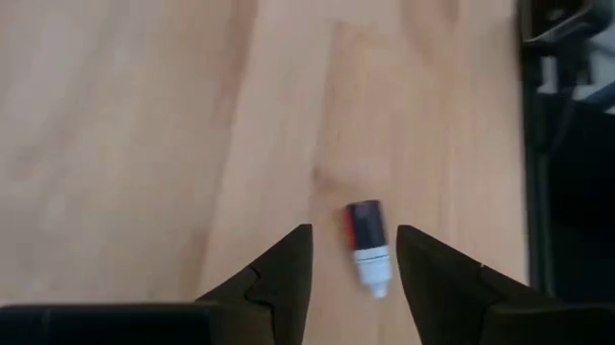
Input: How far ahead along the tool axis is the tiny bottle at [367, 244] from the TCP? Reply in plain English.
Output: Only counting the approach direction, the tiny bottle at [367, 244] is forward of the fingertip plane by 2.0 inches.
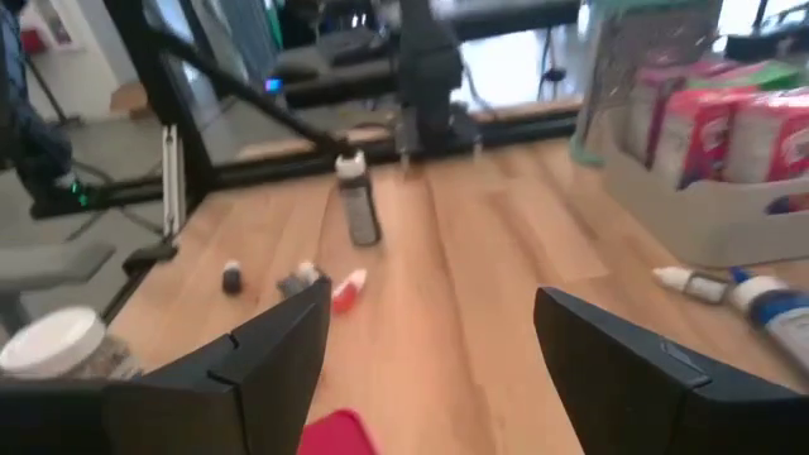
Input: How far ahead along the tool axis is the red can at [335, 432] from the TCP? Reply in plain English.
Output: Only counting the approach direction, the red can at [335, 432] is forward of the fingertip plane by 4.2 inches.
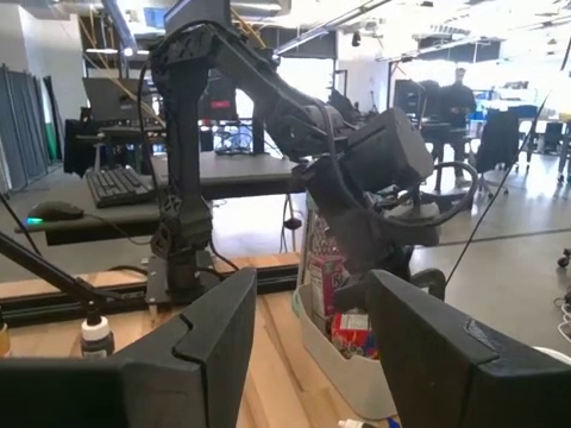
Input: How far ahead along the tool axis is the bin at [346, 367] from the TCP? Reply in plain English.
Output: Only counting the approach direction, the bin at [346, 367] is forward of the fingertip plane by 10.2 inches.
